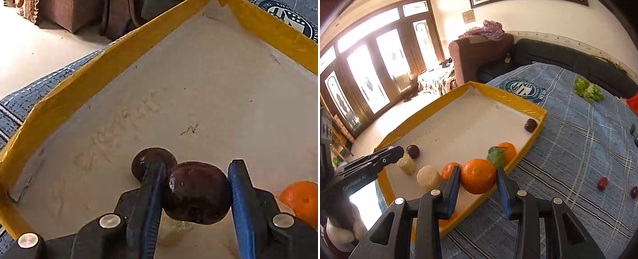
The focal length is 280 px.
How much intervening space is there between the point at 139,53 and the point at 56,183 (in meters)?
0.128

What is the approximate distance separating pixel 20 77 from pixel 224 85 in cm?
120.6

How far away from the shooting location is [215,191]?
0.104 meters

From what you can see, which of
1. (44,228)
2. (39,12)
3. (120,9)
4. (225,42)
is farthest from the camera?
(39,12)

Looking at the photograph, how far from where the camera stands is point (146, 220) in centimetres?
8.4

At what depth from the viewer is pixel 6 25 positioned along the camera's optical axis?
54.53 inches

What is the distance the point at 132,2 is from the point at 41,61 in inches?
21.36

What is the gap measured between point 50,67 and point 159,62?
1179 mm

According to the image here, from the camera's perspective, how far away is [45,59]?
1.287m

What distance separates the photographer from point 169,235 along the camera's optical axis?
0.510 ft

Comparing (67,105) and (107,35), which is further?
(107,35)

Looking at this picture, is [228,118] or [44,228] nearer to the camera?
[44,228]

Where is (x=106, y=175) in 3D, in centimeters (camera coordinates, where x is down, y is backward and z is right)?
(2.9, -17.2, -3.3)

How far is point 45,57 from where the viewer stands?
4.252 feet

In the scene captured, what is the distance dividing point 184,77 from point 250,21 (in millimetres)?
135

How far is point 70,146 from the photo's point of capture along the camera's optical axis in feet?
0.572

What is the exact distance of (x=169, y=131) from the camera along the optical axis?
20.4cm

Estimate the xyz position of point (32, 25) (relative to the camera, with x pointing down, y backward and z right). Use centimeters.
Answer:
(-57.4, -141.9, -76.4)

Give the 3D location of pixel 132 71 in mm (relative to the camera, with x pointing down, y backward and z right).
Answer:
(-47, -223, -22)

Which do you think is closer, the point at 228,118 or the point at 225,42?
the point at 228,118

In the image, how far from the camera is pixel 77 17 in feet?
4.374

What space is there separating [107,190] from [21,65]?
1300mm

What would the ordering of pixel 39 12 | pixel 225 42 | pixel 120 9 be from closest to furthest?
pixel 225 42 → pixel 120 9 → pixel 39 12
